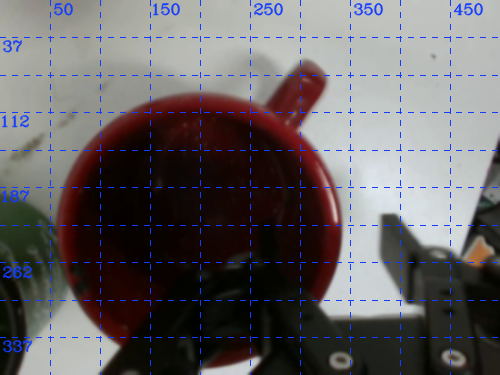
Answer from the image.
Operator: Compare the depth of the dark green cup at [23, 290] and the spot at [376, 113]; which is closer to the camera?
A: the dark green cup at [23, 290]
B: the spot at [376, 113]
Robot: A
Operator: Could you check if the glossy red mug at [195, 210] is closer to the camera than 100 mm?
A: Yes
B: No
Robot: B
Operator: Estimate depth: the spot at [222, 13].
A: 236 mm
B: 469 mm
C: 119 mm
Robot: A
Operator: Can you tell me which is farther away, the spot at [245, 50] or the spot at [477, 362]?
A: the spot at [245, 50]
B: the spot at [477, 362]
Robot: A
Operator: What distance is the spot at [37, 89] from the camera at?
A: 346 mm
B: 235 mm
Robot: B
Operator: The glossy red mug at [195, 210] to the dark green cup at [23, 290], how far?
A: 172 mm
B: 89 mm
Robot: B
